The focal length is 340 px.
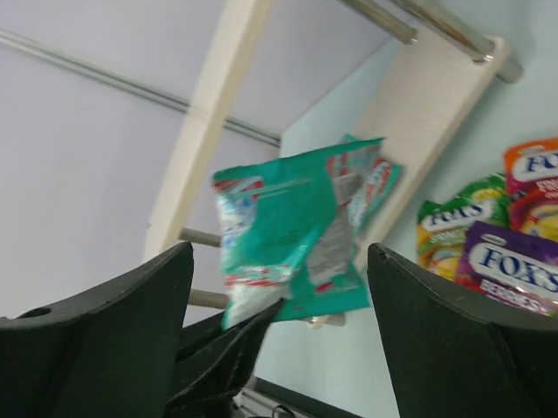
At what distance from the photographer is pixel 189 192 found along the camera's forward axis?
15.39 inches

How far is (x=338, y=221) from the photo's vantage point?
22.6 cm

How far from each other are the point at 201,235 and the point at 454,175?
16.89 inches

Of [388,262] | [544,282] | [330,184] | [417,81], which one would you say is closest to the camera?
[388,262]

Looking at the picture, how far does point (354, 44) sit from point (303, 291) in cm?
64.1

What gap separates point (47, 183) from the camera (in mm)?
780

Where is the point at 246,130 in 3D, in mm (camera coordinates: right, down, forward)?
(-98, -243, 1057)

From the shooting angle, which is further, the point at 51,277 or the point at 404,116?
the point at 51,277

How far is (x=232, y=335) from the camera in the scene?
24.4 cm

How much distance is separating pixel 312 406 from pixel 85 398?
2.136 ft

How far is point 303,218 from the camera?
0.216 metres

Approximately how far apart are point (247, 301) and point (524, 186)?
31.9 cm

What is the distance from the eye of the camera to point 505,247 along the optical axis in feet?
1.162

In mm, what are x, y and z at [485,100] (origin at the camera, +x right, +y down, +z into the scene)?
(283, -149, 464)

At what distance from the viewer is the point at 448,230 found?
438 mm

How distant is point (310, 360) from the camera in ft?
2.187

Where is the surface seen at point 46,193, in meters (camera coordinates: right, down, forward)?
(-0.527, -0.036, 0.775)

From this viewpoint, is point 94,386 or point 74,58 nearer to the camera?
point 94,386

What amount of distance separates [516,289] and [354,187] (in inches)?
9.34

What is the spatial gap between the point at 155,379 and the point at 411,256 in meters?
0.466

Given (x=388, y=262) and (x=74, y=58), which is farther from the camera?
(x=74, y=58)

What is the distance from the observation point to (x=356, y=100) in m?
0.746

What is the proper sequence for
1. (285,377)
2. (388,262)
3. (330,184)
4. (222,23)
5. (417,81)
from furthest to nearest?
(285,377), (417,81), (222,23), (330,184), (388,262)
